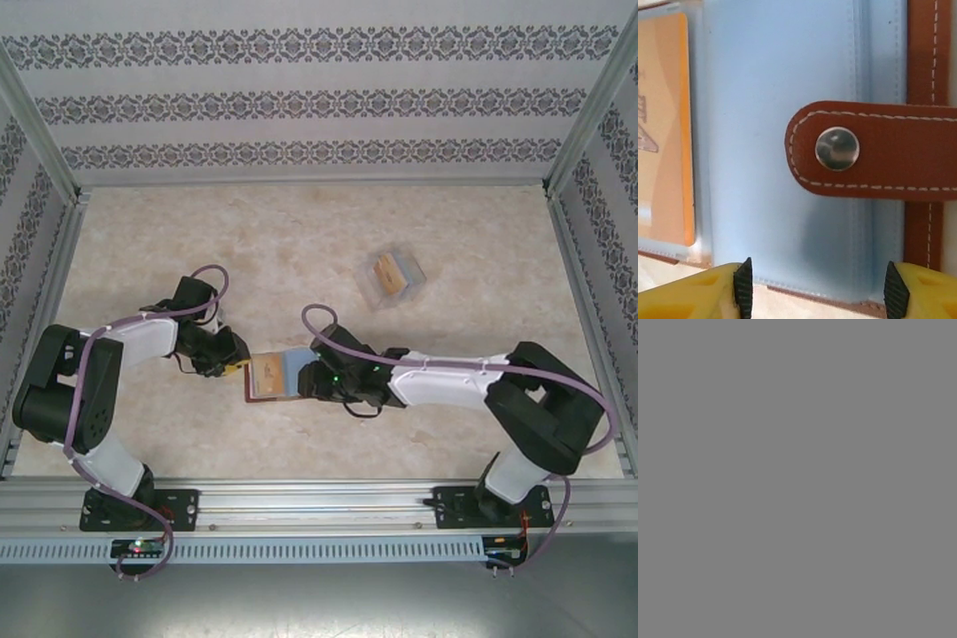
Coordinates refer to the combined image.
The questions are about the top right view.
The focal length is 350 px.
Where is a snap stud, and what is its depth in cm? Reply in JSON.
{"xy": [836, 149], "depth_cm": 8.0}
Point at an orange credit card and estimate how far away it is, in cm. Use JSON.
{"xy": [643, 145], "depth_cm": 13.7}
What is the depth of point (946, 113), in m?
0.077
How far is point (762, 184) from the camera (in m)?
0.109
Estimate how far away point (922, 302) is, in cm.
6.8
